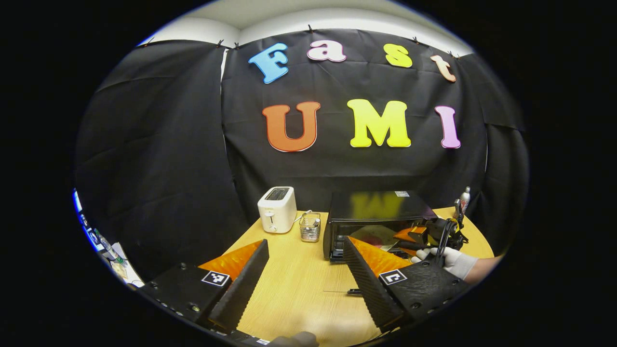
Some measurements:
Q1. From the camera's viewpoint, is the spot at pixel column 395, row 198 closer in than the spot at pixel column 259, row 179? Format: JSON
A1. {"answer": true}

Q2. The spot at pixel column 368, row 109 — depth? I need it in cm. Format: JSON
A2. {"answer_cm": 69.4}

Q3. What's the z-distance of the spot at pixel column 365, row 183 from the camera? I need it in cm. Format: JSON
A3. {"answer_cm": 79.0}

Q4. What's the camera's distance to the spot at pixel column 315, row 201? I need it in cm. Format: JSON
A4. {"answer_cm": 86.6}

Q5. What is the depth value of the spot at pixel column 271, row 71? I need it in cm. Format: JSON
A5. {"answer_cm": 70.3}

